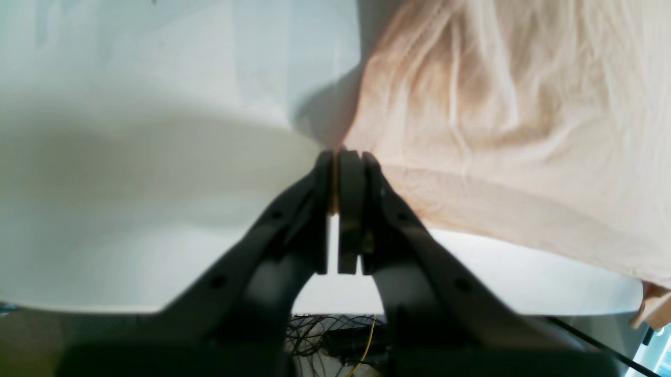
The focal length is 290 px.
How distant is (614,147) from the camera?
224mm

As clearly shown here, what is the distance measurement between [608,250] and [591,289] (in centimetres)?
4.1

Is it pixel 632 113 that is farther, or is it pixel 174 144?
pixel 632 113

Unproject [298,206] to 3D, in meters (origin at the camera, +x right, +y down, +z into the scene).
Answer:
(-0.013, 0.005, 0.087)

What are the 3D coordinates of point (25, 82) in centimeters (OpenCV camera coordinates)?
(-10.9, -3.8, 9.6)

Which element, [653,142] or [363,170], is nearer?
[363,170]

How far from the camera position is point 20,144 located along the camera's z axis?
9.8 cm

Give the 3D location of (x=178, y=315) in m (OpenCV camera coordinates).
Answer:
(-0.031, 0.024, 0.053)

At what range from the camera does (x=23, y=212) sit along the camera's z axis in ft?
0.337

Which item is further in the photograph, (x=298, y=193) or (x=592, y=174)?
(x=592, y=174)

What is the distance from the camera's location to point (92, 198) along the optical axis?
0.109 m

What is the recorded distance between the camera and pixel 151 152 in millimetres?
112

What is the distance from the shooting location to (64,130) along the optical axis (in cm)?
10.2

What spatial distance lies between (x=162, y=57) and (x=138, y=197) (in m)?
0.055

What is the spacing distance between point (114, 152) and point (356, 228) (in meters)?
0.097

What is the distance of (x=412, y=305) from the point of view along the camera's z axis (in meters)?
0.073

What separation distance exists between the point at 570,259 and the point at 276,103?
275mm

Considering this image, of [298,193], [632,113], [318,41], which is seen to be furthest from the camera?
[632,113]

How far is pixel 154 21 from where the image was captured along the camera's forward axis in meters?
0.104

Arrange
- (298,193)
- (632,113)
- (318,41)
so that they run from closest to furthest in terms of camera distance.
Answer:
(298,193)
(318,41)
(632,113)

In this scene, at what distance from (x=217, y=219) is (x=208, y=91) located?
5.4 centimetres

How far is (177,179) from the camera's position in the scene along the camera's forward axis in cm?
11.8
